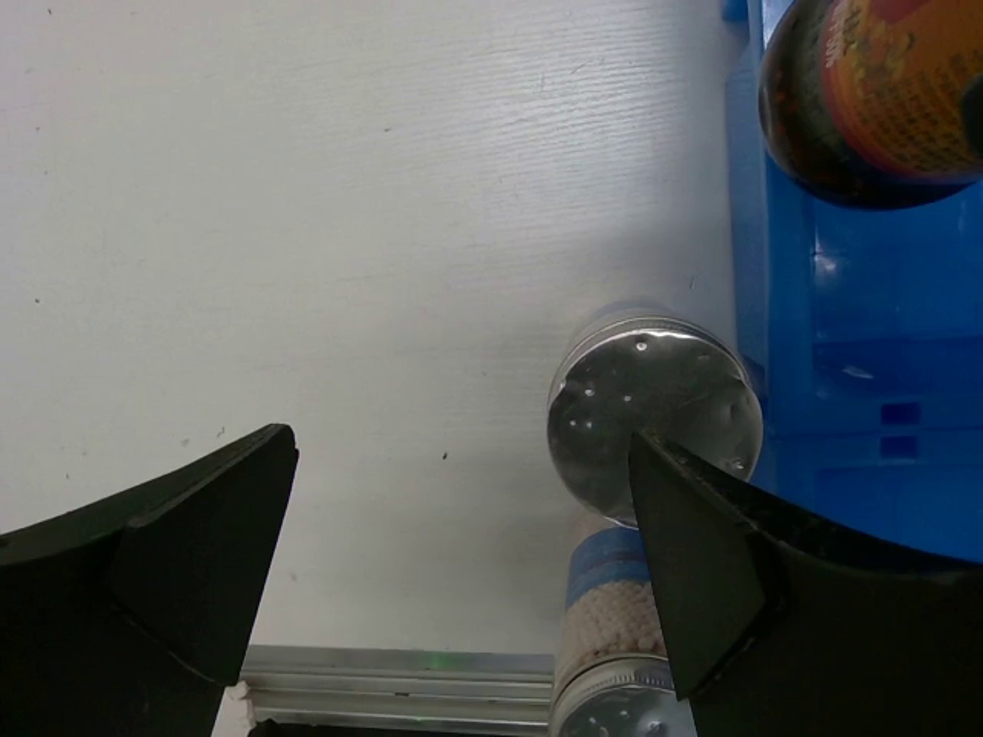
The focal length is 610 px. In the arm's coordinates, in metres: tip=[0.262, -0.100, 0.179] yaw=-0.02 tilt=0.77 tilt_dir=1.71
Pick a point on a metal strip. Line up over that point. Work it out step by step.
Metal strip: pixel (390, 690)
Going straight down, the gripper lands at: (521, 366)
Gap right in the image ≈ -0.081 m
Gap up in the image ≈ -0.206 m
Image right, in the arm's axes = (cos(yaw), sin(yaw)) = (cos(-0.02), sin(-0.02)) = (1.000, -0.020)
Image up, in the arm's axes = (-sin(yaw), cos(yaw)) = (0.020, 1.000)
Move = gap right × image right + gap up × image up = -0.081 × (1.000, -0.020) + (-0.206) × (0.020, 1.000) = (-0.085, -0.204) m
Target = tip + move = (0.262, -0.100) + (-0.085, -0.204) = (0.177, -0.304) m
Distance to move = √((-0.085)² + (-0.204)²) = 0.221 m
Lined up already (within 0.02 m)? 0.221 ≥ 0.02, so no
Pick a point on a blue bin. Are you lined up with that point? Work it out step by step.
Blue bin: pixel (862, 303)
Going straight down, the gripper lands at: (521, 366)
Gap right in the image ≈ 0.159 m
Gap up in the image ≈ 0.034 m
Image right, in the arm's axes = (cos(yaw), sin(yaw)) = (cos(-0.02), sin(-0.02)) = (1.000, -0.020)
Image up, in the arm's axes = (-sin(yaw), cos(yaw)) = (0.020, 1.000)
Move = gap right × image right + gap up × image up = 0.159 × (1.000, -0.020) + 0.034 × (0.020, 1.000) = (0.160, 0.031) m
Target = tip + move = (0.262, -0.100) + (0.160, 0.031) = (0.422, -0.069) m
Distance to move = √(0.160² + 0.031²) = 0.163 m
Lined up (within 0.02 m)? 0.163 ≥ 0.02, so no
